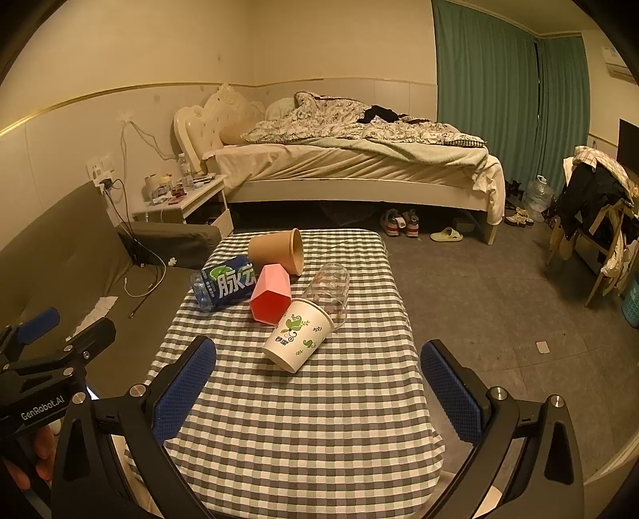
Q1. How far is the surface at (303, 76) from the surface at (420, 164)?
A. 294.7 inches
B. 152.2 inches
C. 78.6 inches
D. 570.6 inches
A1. C

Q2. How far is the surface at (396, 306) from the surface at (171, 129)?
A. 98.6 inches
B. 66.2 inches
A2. B

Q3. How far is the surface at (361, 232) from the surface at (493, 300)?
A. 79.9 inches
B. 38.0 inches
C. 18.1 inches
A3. B

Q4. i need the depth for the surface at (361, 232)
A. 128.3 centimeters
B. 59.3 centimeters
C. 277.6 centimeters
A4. B

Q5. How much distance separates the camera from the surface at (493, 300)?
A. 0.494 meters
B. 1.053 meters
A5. B

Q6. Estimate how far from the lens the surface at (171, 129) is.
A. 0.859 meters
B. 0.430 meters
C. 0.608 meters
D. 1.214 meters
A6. D

